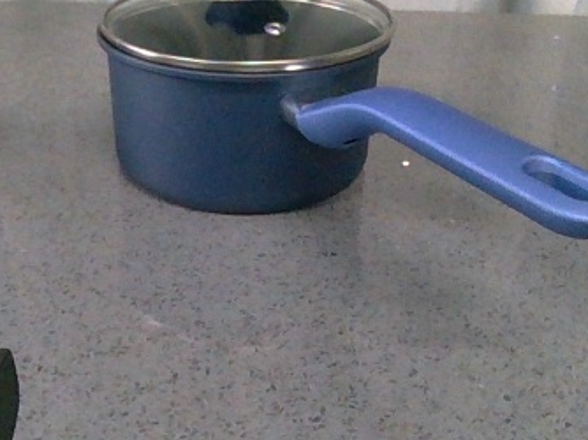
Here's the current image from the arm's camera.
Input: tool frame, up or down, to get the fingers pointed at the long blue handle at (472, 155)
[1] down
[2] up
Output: 1
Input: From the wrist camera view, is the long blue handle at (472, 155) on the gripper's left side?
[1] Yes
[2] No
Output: 2
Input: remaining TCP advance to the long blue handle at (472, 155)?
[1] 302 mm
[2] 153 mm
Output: 2
